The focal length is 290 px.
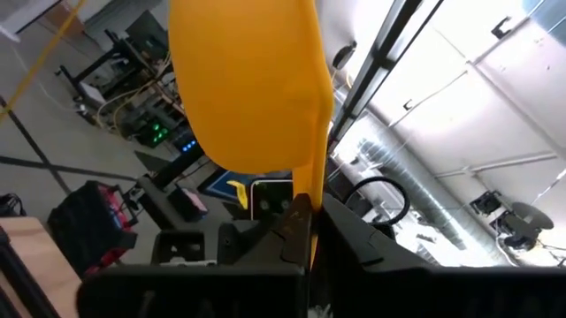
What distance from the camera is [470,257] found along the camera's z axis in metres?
3.639

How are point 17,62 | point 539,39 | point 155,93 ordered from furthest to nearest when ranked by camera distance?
point 155,93 > point 17,62 > point 539,39

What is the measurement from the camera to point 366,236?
0.071 metres

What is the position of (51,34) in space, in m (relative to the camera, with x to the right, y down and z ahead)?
(-3.944, -2.143, 4.778)

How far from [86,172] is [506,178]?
4.189m

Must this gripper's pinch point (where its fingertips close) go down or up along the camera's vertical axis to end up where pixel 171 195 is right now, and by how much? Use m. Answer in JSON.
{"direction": "down", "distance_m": 0.090}

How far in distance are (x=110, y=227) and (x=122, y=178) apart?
5.762ft

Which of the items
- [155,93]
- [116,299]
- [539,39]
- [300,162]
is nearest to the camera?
[116,299]

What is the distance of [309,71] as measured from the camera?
0.282 feet

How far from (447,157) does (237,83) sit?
13.030ft

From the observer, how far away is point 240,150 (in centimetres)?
10.2

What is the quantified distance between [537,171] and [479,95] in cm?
87.1

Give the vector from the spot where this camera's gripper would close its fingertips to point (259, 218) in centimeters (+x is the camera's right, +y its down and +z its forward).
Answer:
(-3.2, 3.0, 13.8)

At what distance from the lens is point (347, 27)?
3.408 meters

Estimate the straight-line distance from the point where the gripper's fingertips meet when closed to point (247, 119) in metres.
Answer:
0.042

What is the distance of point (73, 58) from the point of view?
15.550 ft

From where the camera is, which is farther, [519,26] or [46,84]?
[46,84]

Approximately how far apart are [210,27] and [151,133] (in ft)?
16.954

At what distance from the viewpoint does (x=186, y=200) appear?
91.5cm

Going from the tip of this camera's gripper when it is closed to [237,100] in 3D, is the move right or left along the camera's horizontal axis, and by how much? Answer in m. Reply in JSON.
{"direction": "left", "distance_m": 0.026}

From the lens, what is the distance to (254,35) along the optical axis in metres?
0.086

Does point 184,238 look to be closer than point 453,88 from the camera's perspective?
Yes

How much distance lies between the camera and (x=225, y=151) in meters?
0.104

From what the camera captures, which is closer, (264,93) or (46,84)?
(264,93)

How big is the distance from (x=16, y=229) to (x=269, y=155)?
0.695 m

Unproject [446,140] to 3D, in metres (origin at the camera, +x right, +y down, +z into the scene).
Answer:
(1.877, -0.244, 3.322)

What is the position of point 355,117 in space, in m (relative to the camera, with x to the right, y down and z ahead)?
(0.767, -0.483, 3.153)
